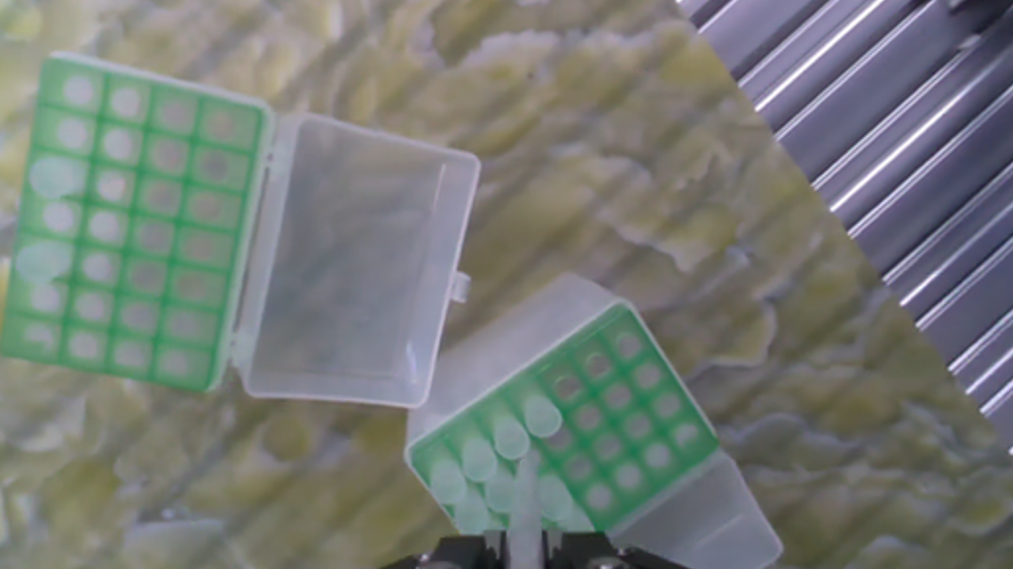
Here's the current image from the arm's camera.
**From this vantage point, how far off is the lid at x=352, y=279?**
Its depth is about 51.0 centimeters.

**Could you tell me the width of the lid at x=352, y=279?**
Just about 10.3 centimeters.

